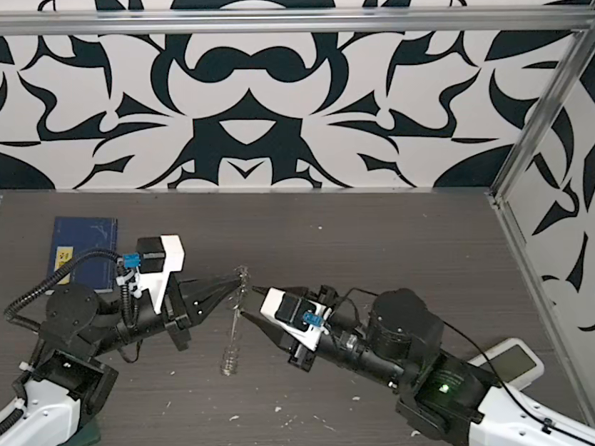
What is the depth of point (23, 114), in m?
1.112
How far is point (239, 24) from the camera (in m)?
0.942
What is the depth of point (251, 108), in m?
1.110
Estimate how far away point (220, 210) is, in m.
1.262
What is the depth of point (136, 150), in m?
1.187
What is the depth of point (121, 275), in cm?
58.2
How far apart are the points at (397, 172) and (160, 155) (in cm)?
54.2
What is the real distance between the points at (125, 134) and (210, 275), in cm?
60.6
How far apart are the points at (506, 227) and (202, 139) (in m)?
0.711
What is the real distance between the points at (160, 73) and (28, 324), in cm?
65.5
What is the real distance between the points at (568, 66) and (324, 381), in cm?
74.1
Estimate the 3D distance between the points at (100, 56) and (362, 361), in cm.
74.4
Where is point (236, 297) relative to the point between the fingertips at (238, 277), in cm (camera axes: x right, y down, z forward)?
-0.3, 2.6, 0.3
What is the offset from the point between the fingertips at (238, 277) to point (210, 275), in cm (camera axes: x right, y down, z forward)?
-3.5, -0.2, -1.4
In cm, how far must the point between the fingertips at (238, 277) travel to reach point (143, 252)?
14.6
